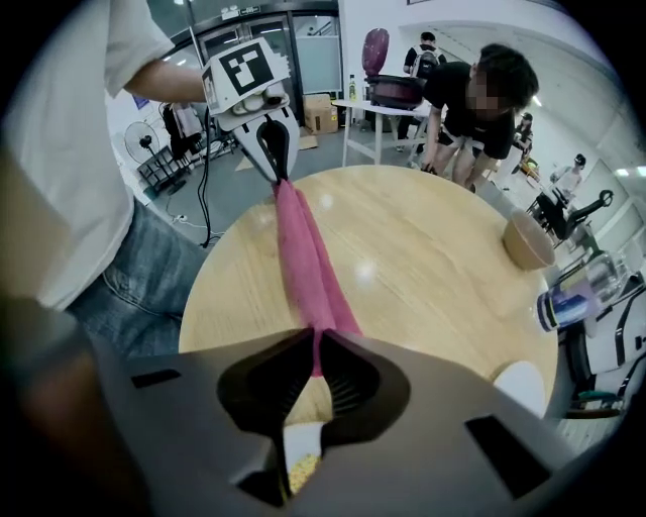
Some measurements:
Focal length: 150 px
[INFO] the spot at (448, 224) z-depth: 0.194 m.
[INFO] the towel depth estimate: 0.161 m.
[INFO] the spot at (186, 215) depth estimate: 1.533 m.
